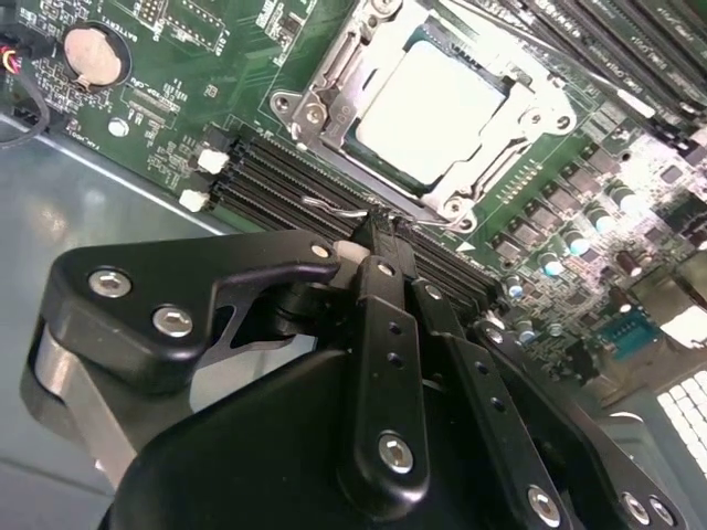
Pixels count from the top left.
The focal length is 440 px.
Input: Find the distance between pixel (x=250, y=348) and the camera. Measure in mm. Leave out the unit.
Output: 104
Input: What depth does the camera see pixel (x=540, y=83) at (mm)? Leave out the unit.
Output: 160
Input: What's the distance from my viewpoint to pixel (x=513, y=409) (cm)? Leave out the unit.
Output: 8.5
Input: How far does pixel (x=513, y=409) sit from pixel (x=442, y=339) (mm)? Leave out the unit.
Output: 22
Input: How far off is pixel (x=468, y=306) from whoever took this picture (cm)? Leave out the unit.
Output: 22.0
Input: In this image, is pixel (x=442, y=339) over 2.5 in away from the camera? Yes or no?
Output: Yes
